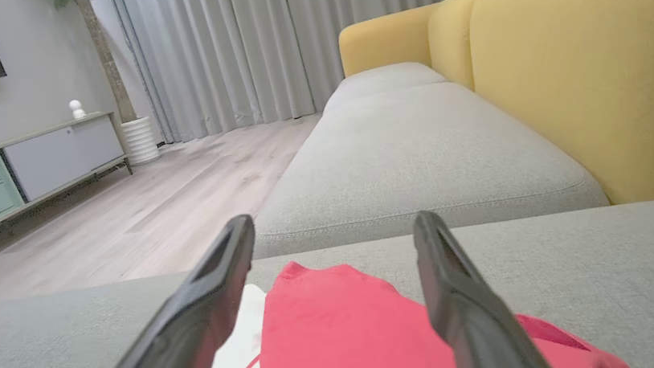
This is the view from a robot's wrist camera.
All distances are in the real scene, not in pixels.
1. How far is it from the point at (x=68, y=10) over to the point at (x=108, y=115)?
~100 cm
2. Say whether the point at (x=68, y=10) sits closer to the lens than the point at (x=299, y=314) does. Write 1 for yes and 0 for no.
0
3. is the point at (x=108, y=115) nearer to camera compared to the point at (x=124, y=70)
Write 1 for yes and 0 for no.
1
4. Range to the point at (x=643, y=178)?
~52 cm
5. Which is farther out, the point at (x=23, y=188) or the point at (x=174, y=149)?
the point at (x=174, y=149)
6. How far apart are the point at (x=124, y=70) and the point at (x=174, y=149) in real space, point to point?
~84 cm
